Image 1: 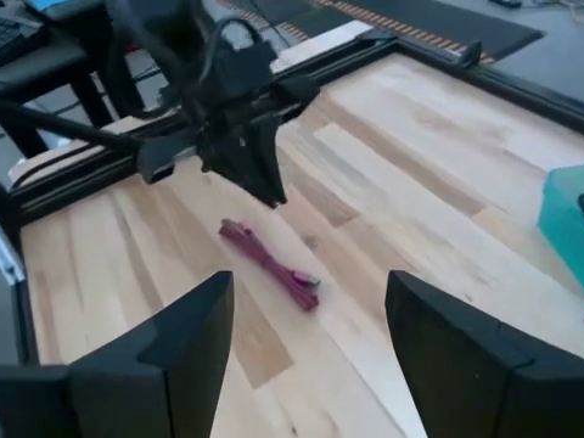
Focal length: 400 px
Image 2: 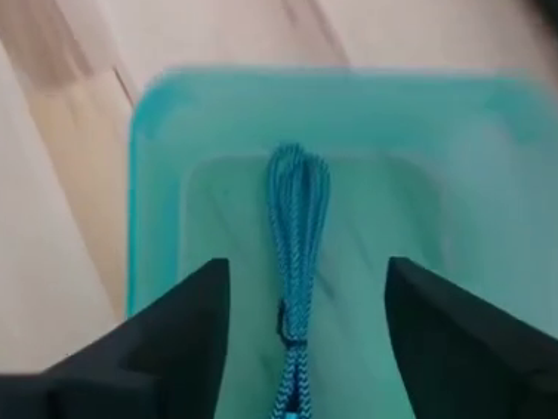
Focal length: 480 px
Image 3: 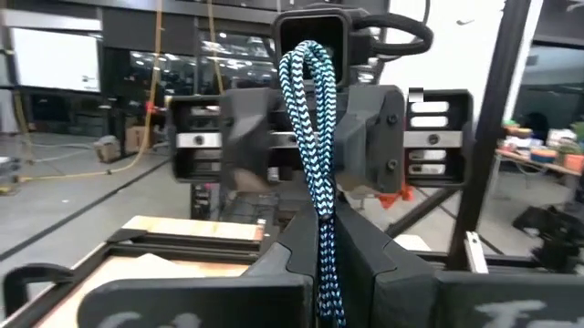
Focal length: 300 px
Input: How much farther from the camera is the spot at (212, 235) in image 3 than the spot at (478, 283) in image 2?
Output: 50.4 cm
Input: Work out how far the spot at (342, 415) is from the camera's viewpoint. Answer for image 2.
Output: Around 18.8 cm
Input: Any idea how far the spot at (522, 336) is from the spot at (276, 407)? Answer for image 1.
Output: Around 32.8 cm
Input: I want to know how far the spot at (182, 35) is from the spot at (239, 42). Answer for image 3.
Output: Around 78.4 cm
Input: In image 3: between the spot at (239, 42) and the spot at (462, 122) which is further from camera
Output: The spot at (239, 42)
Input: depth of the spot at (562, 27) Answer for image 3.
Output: Around 397.5 cm
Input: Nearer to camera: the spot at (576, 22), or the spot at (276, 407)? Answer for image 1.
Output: The spot at (276, 407)
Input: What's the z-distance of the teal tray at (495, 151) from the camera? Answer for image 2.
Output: Around 20.5 cm
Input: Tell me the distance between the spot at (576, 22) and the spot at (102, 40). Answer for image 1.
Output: Around 284.2 cm
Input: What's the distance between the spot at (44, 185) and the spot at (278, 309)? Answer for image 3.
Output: Around 395.5 cm
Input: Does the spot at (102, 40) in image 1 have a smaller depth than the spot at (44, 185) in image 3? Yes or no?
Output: Yes
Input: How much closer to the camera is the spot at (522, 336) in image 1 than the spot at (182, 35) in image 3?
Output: 403.6 cm
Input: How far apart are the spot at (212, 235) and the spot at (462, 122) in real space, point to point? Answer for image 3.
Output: Around 63.3 cm
